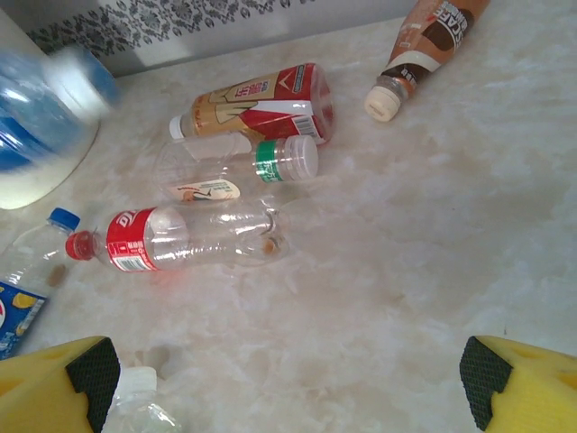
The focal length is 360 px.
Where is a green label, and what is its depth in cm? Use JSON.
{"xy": [267, 169], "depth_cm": 31.6}
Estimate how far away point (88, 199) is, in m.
0.47
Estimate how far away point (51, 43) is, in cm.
60.1
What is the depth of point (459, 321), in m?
0.24
